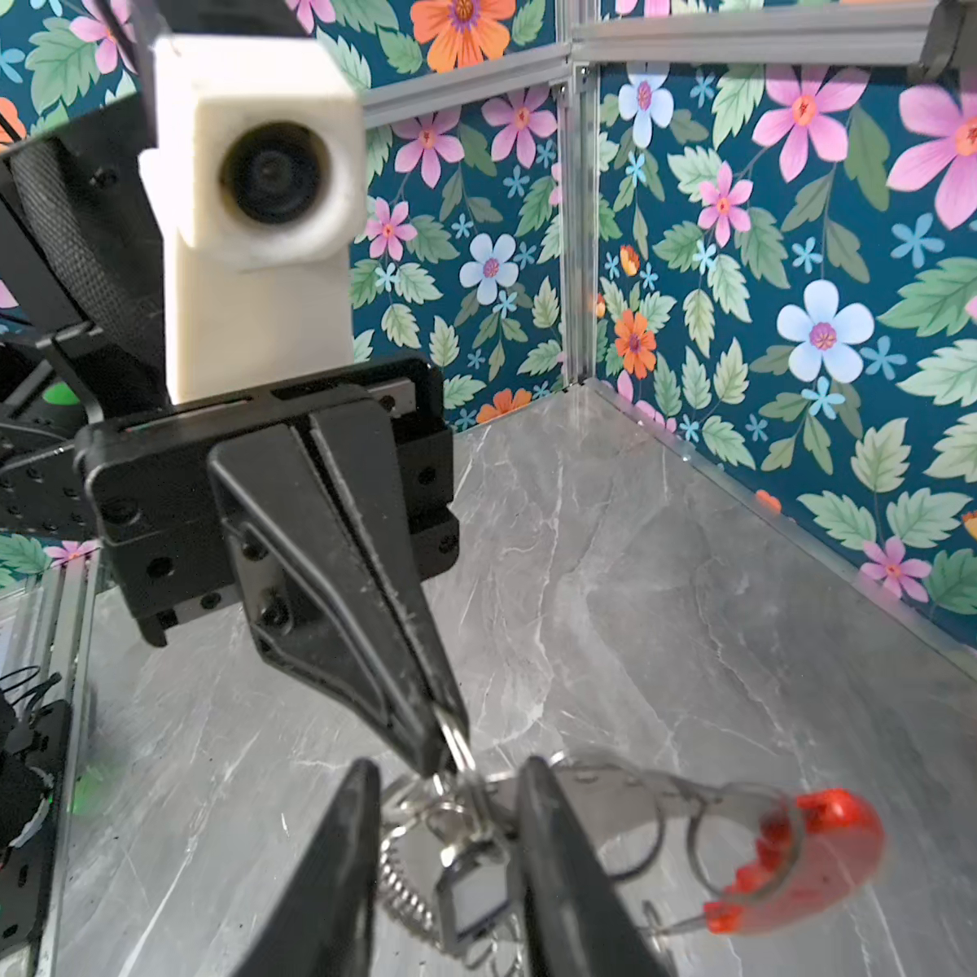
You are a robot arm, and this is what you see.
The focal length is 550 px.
Estimate depth: the keys near <470, 909>.
6.6 centimeters

